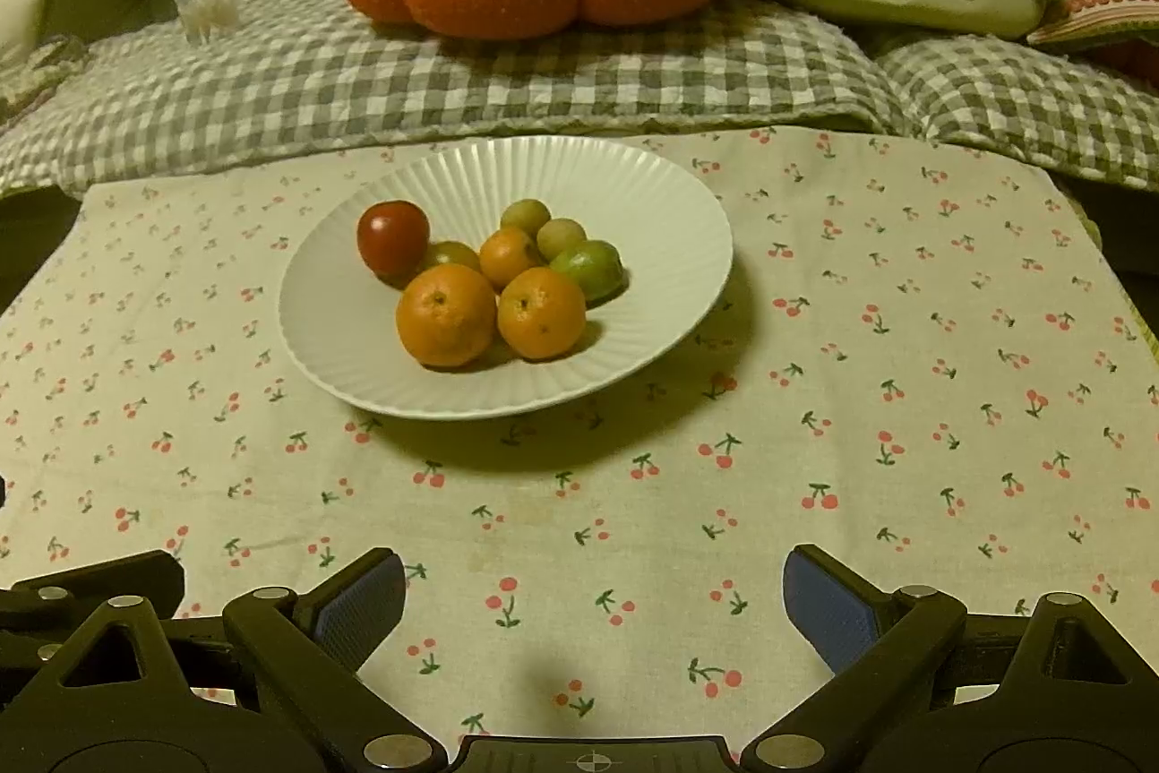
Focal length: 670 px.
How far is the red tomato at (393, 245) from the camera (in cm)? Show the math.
Physical span ≈ 3.8 cm
Edge pixels: (393, 201), (393, 278)
Apparent span = 278 - 201 = 77 px
Depth = focal length * physical span / apparent span = 670 * 3.8 / 77 = 33.1 cm
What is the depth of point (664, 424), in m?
0.269
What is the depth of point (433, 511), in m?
0.250
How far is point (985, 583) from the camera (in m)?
0.210
